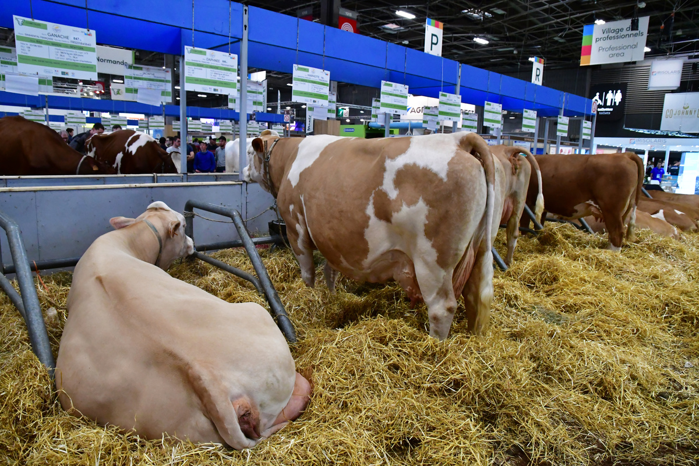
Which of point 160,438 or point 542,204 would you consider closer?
point 160,438

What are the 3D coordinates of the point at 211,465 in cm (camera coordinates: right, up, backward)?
(-51, -86, -158)

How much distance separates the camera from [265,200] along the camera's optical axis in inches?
200

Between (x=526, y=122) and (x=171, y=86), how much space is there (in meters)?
7.72

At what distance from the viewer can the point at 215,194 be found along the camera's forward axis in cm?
452

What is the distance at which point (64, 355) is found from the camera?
1921 millimetres

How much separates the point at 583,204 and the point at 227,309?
615 cm

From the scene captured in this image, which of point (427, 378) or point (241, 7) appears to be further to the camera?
point (241, 7)

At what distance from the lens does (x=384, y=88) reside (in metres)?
6.48

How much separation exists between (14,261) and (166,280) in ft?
2.61

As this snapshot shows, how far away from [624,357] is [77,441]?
122 inches

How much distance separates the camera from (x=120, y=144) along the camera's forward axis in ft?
25.5

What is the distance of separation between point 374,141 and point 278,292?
1539 mm

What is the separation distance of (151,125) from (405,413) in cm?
1410

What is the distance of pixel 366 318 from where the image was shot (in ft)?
9.48

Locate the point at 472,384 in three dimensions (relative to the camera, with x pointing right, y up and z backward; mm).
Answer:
(629, -778, -2197)

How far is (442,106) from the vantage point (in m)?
7.59

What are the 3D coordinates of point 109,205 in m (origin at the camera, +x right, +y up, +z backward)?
(-2.14, 0.24, -3.83)

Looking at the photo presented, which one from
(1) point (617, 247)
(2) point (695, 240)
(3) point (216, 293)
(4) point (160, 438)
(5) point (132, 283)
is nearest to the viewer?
(4) point (160, 438)

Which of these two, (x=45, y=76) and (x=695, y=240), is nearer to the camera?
(x=45, y=76)

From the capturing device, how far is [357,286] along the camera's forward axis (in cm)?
383

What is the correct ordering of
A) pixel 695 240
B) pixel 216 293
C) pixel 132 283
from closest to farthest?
pixel 132 283 → pixel 216 293 → pixel 695 240

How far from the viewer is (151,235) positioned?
9.91 ft
